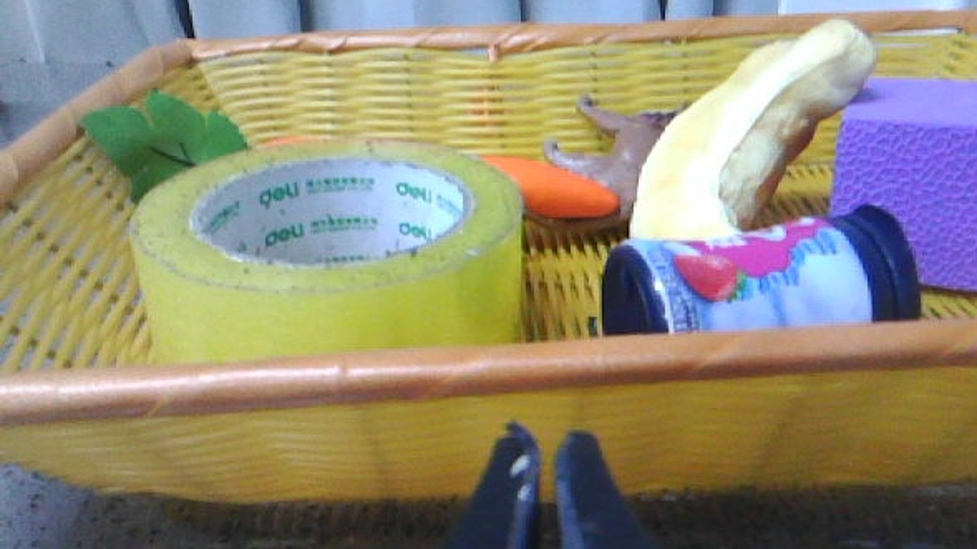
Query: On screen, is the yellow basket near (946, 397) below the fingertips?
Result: No.
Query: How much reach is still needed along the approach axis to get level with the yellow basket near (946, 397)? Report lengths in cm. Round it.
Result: Approximately 4 centimeters.
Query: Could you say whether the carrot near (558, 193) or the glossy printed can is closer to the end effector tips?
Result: The glossy printed can.
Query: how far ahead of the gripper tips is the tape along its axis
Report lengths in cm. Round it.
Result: Approximately 18 centimeters.
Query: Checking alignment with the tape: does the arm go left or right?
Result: Left.
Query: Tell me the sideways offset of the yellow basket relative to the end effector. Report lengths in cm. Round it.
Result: 8 centimeters to the right.
